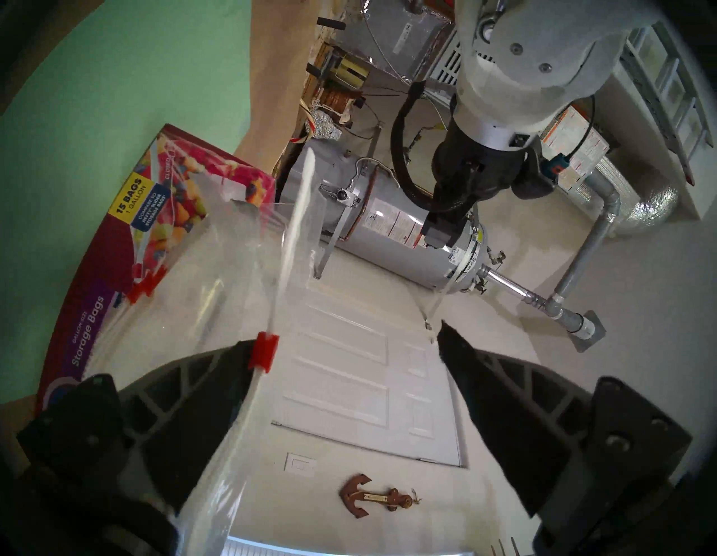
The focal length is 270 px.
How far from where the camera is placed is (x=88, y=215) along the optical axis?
0.115 m

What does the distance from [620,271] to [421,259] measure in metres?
1.741

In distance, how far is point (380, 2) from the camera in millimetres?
1040

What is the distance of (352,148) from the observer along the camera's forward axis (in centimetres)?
178.0

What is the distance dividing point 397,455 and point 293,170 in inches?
60.69

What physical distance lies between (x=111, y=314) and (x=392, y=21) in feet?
5.066

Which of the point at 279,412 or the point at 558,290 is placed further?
the point at 558,290

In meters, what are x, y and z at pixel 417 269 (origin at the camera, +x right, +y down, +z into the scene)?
(0.440, -0.014, 1.919)

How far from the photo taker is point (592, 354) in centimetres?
186.7

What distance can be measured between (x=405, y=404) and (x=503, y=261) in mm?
1822

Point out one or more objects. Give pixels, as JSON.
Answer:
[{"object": "zipper", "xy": [289, 240]}, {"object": "red slider", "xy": [263, 351]}]

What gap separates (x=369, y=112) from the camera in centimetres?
178.9

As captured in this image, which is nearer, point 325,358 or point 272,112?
point 272,112

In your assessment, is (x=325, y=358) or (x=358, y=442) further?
(x=325, y=358)

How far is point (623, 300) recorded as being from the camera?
5.867 ft

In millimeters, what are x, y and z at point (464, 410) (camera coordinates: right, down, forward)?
(643, 824, 1516)

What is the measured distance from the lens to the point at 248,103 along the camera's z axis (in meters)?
0.244

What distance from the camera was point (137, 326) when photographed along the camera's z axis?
130 mm
